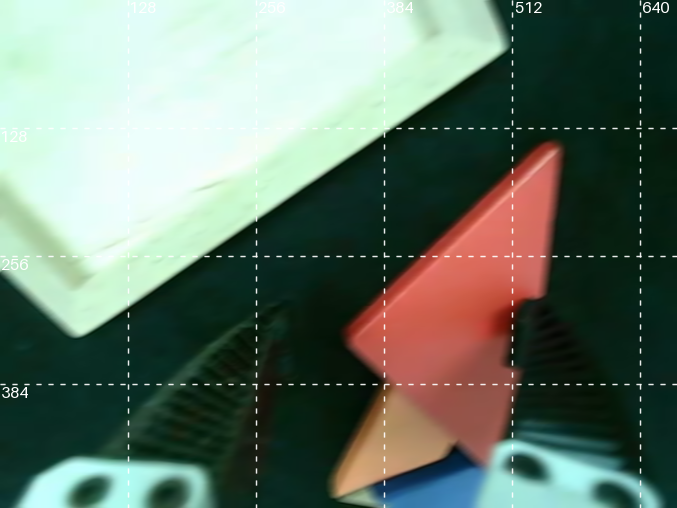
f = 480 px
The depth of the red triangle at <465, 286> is 5 in.
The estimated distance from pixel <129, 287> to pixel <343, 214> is 2 in.
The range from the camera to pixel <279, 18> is 4 in.
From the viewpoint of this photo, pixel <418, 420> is 6 in away.
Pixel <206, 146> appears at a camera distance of 4 in.
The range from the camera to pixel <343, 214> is 5 in.
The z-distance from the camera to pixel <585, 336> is 6 in.
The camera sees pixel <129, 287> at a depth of 5 in.
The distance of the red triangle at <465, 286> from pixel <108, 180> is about 4 in.
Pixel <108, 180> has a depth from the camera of 4 in.
